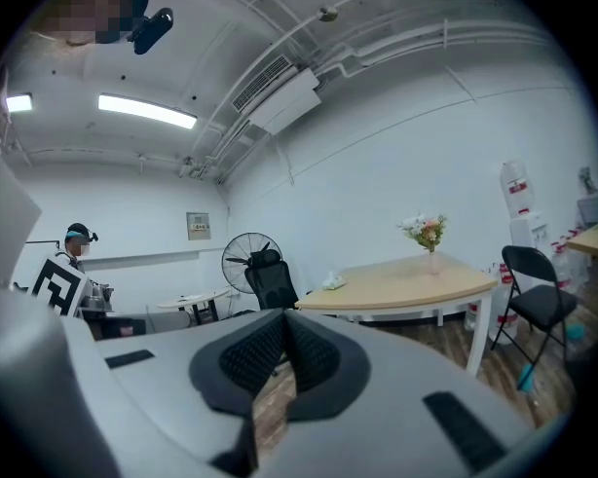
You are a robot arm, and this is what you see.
Prompt: Camera distance of the surface at (402, 198)?
Response: 1.28 m

Prompt: Camera distance of the surface at (319, 105)?
Response: 1.67 m

Prompt: Camera distance of the surface at (343, 169)?
Response: 1.60 m

Prompt: Camera distance of the surface at (299, 236)?
Response: 2.00 m

Prompt: Camera distance of the surface at (307, 175)?
Response: 1.88 m

